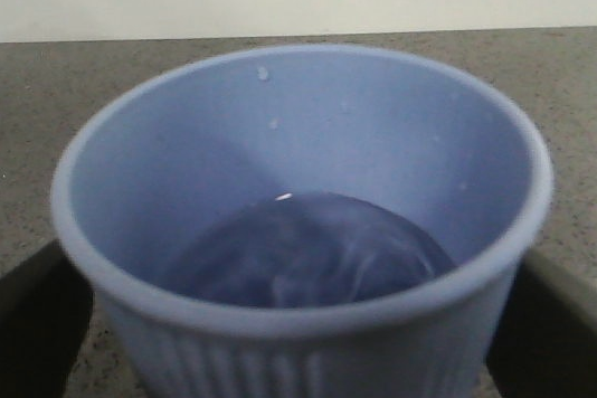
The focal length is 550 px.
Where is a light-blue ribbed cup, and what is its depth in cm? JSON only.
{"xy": [397, 131], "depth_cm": 11.7}
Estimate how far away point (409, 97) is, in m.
0.114
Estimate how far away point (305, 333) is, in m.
0.060
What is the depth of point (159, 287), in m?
0.111
